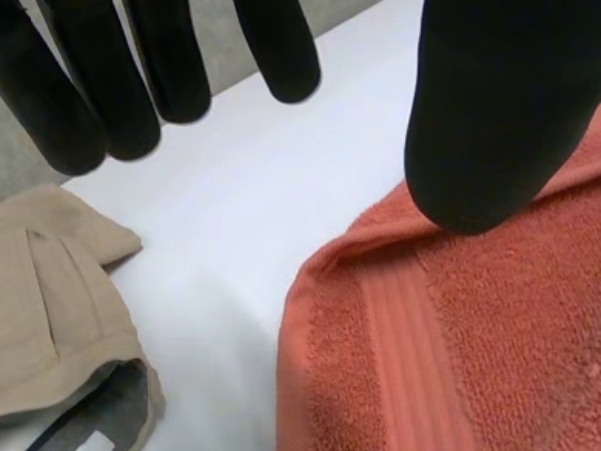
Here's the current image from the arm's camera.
Nearer to camera: the spot at (419, 333), or the spot at (131, 330)?
Answer: The spot at (419, 333)
i need the depth for the spot at (322, 128)
[mm]
Answer: 479 millimeters
Tell me how far into the scene the spot at (181, 428) sits, measured from the camera. [mm]
Answer: 265 millimeters
